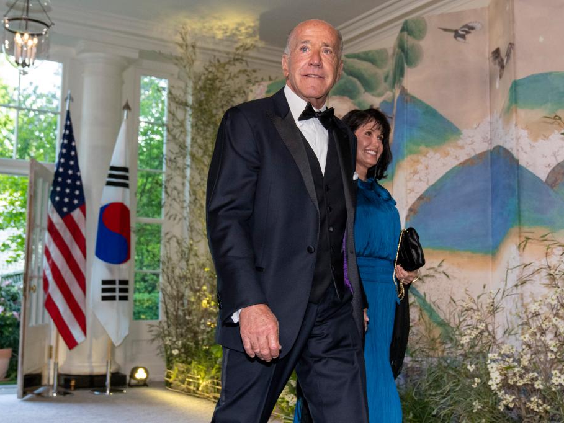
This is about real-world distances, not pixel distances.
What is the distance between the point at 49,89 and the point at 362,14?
3.03 meters

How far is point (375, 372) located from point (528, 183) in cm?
212

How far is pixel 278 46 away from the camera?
23.7 feet

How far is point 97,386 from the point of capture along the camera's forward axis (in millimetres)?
6115

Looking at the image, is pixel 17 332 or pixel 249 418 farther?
pixel 17 332

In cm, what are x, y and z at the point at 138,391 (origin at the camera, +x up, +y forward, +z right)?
(-157, 607, -125)

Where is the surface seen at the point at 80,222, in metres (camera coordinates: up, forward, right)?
(-0.10, 5.99, -1.73)

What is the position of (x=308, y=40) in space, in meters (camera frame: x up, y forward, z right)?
(0.45, 1.83, 0.07)

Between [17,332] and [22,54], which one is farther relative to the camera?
[17,332]

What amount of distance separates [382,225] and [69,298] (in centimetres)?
386

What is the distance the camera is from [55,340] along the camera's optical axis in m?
6.09

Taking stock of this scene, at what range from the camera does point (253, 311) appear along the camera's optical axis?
5.01 feet

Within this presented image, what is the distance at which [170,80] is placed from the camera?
7.12 m

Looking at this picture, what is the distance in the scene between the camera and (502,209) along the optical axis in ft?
14.3

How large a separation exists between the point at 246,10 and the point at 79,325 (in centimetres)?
315

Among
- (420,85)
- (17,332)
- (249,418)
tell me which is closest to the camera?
(249,418)

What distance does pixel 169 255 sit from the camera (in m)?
6.83

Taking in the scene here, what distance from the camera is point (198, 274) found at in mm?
6452

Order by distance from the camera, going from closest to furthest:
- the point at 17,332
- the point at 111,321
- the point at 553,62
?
the point at 553,62 < the point at 111,321 < the point at 17,332

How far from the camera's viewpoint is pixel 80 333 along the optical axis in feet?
19.4

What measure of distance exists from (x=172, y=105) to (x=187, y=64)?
459 mm

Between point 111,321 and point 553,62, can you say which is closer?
point 553,62

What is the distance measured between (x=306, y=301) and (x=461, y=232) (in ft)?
10.6
